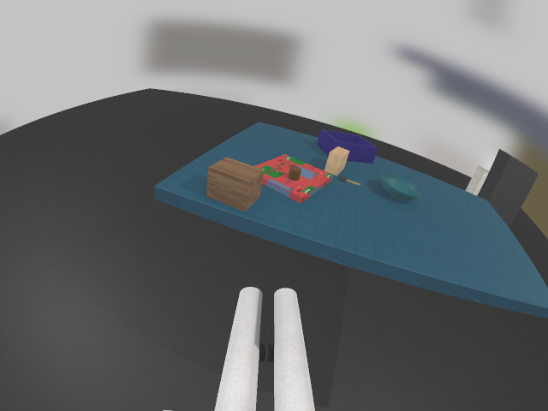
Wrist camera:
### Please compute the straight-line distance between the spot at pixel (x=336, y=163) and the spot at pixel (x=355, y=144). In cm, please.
14.5

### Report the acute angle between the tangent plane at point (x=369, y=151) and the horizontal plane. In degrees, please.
89

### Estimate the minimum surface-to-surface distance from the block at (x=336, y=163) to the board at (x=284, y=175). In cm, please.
3.1

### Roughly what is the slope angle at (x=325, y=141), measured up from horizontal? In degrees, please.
90

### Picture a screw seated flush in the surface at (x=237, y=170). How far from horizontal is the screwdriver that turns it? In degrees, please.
90

